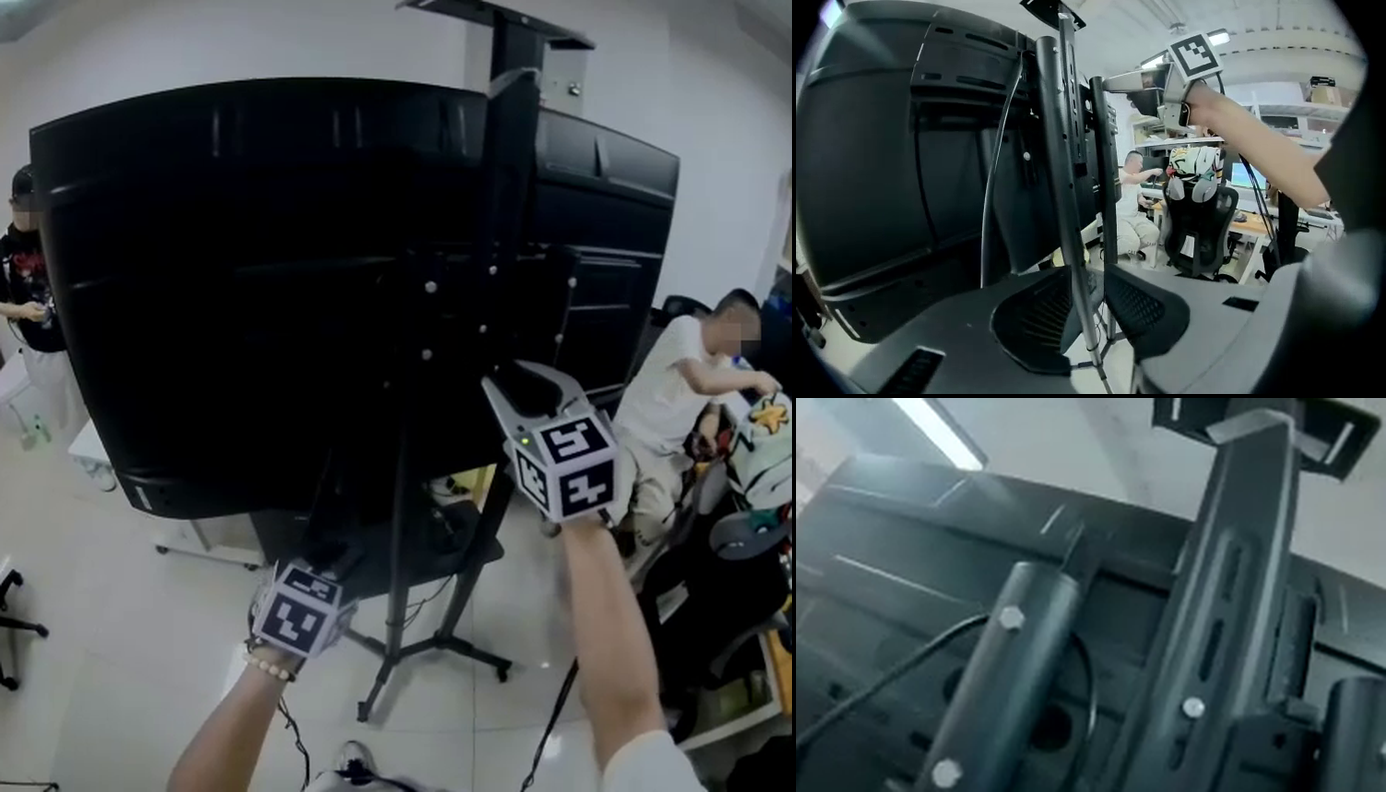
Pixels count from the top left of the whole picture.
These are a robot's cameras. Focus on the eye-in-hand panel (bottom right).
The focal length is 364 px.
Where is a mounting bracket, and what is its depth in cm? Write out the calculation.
Location: (1002, 681)
Edges: (958, 683), (1036, 716)
Size in the image = √((1036 − 958)² + (716 − 683)²) = 85 px
Actual size ≈ 4.8 cm
Depth = focal length × actual size / size in the image = 364 × 4.8 / 85 = 20.6 cm
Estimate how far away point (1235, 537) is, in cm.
25.4
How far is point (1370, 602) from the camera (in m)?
0.337
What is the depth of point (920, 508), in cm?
45.5
